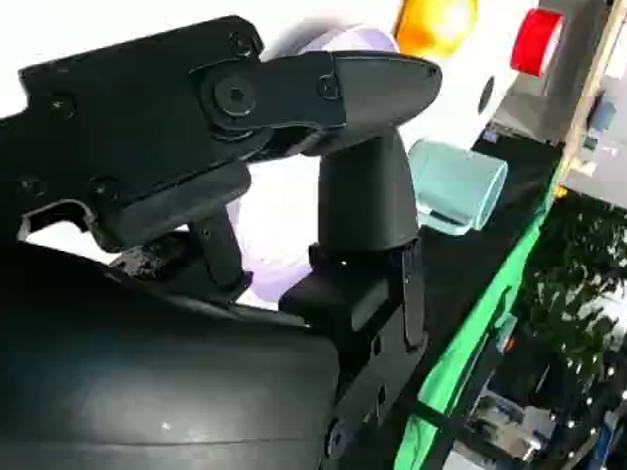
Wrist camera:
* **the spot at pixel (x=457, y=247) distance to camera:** 105 cm
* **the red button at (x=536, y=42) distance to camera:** 75 cm
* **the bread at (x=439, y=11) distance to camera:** 39 cm
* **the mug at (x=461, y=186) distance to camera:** 52 cm
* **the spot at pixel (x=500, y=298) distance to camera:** 119 cm
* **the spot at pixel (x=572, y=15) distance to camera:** 207 cm
